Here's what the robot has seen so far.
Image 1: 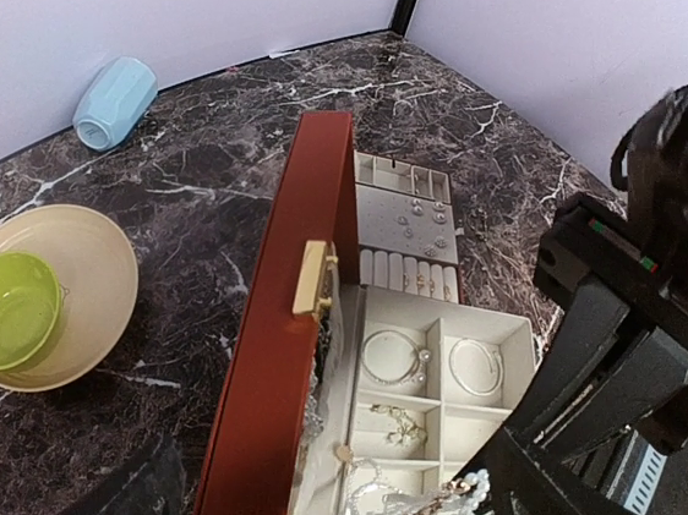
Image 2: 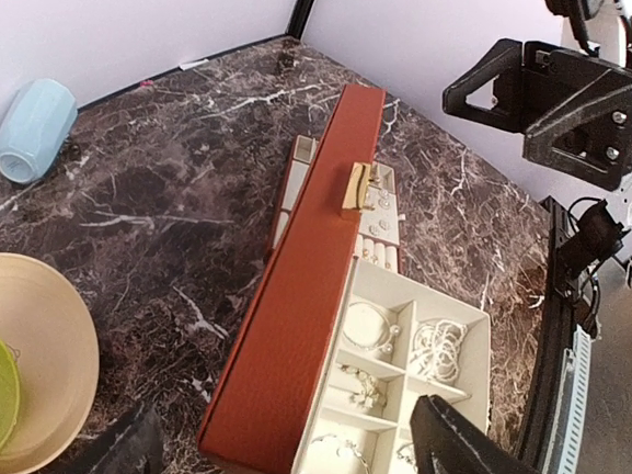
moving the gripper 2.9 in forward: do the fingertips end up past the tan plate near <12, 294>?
no
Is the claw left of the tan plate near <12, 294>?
no
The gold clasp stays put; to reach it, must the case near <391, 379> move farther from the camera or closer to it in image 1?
closer
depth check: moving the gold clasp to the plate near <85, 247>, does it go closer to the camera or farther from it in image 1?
farther
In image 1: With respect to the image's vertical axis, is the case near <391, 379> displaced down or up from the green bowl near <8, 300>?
down
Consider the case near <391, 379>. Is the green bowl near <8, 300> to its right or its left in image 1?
left
